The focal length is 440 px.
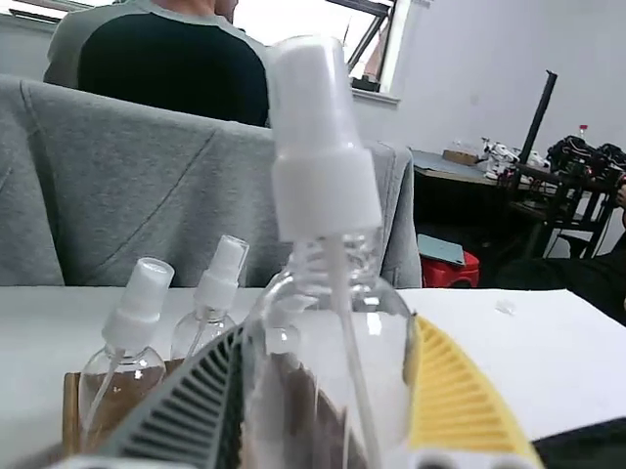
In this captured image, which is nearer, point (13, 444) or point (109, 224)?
point (13, 444)

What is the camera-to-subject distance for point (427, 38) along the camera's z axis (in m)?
2.615

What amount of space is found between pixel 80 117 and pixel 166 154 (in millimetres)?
88

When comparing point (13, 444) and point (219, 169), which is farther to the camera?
point (219, 169)

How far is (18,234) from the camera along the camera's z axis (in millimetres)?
457

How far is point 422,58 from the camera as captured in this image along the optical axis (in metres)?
2.642

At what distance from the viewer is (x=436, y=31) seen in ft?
8.562

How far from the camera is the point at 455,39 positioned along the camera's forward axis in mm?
2640

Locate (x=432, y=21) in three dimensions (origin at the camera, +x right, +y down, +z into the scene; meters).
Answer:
(0.686, -1.251, 2.587)

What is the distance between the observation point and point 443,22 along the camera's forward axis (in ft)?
8.536

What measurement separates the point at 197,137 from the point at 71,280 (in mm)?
225

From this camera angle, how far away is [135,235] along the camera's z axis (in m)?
0.504

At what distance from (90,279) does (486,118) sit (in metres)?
2.794

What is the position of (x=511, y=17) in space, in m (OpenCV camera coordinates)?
(1.172, -1.308, 2.652)

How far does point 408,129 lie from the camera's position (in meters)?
2.760

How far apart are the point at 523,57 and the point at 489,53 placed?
226 millimetres

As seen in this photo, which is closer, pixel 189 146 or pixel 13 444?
pixel 13 444

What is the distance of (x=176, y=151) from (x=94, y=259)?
16.0 centimetres

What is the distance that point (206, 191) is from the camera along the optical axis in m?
0.506

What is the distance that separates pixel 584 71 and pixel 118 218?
3040mm

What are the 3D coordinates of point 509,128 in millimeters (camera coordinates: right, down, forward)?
(1248, -688, 2854)
